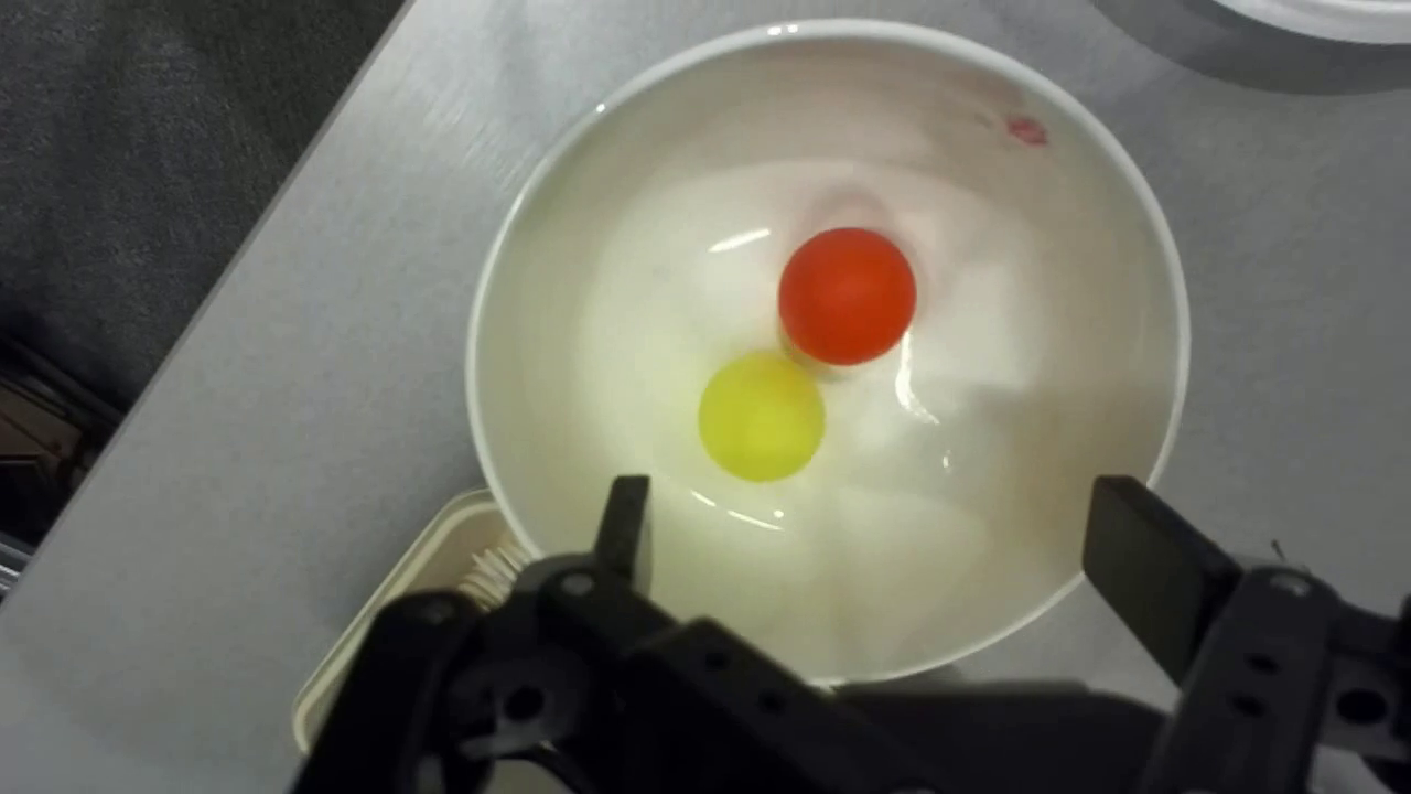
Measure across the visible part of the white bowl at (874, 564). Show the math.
Real span: about 16.7 cm
Opposite edges: (524, 190), (1150, 480)
Span in pixels = sqrt((1150 - 524)^2 + (480 - 190)^2) = 690 px
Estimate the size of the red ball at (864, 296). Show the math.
Real span: about 3.9 cm
Opposite edges: (778, 296), (915, 296)
Span in pixels = 915 - 778 = 137 px
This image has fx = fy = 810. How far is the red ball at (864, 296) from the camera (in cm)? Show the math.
Depth = focal length * real span / span in pixels = 810 * 3.9 / 137 = 23.1 cm
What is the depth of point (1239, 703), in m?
0.09
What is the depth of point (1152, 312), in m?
0.19
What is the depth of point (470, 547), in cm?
28.7
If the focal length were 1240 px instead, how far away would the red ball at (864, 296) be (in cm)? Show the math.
Depth = focal length * real span / span in pixels = 1240 * 3.9 / 137 = 35.3 cm
